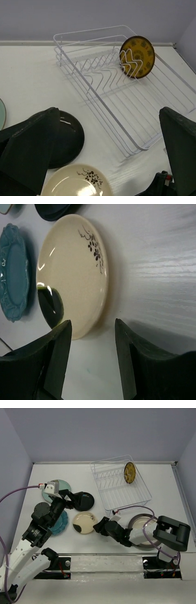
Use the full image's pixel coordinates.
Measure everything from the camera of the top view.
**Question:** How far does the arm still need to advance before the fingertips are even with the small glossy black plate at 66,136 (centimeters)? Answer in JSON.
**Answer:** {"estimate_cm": 11.3}

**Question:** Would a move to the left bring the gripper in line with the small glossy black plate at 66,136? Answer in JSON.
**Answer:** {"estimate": true}

